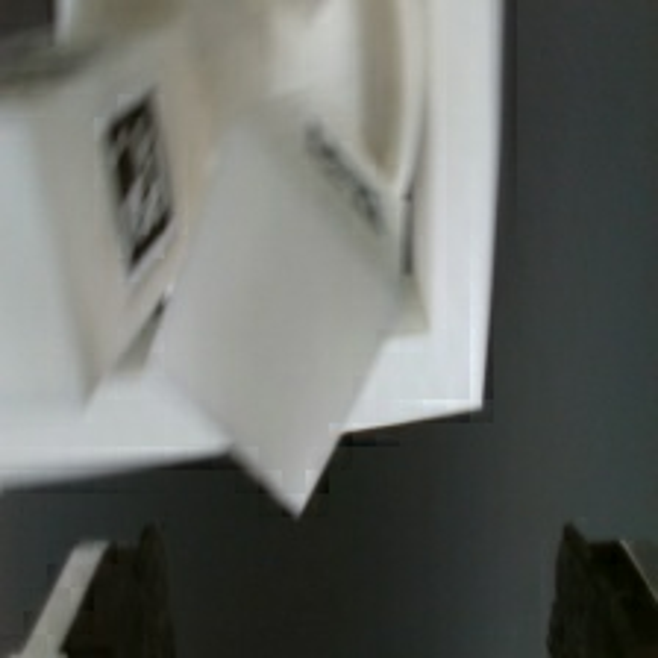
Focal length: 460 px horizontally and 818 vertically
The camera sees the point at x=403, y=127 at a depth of 157 millimeters.
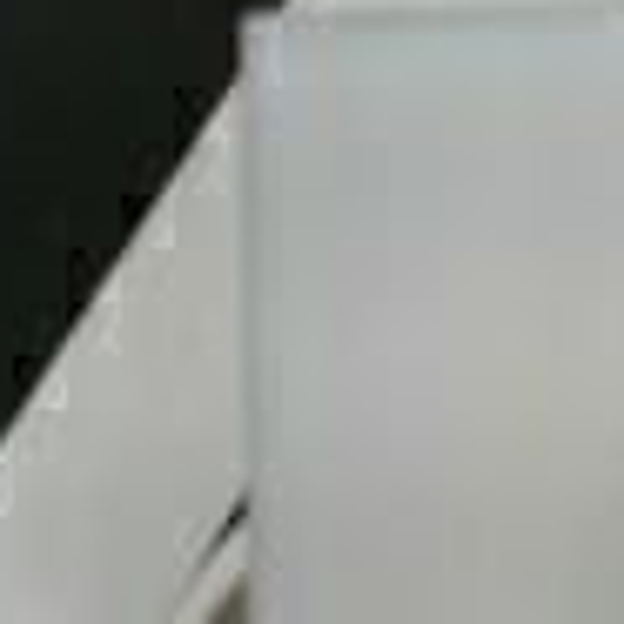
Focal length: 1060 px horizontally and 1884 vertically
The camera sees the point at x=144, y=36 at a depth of 150 millimeters.
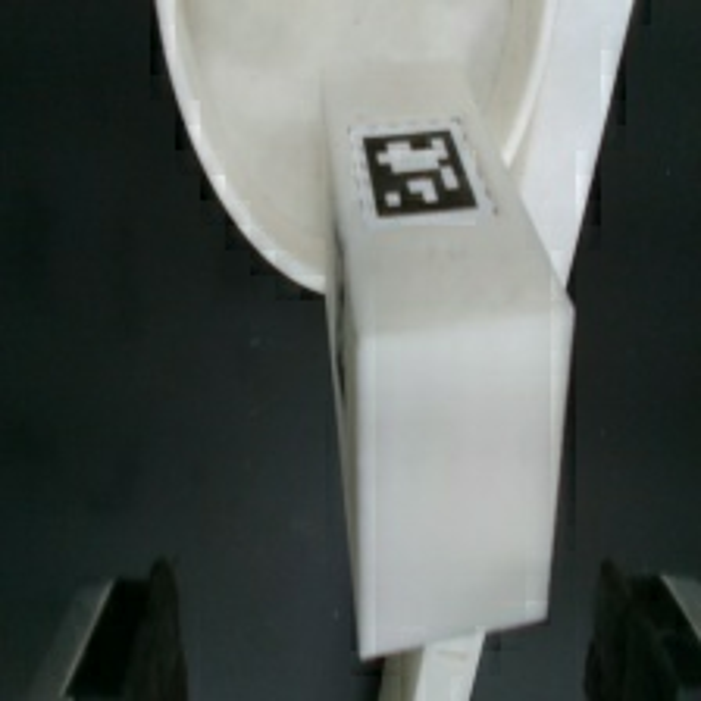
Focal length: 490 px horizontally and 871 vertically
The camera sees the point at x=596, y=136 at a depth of 138 millimeters.
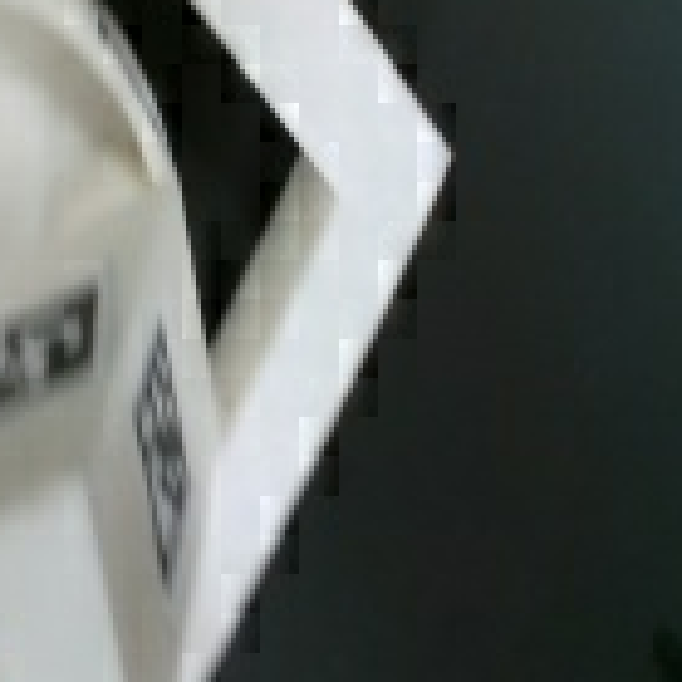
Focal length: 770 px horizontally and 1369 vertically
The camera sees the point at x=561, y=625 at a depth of 257 millimeters.
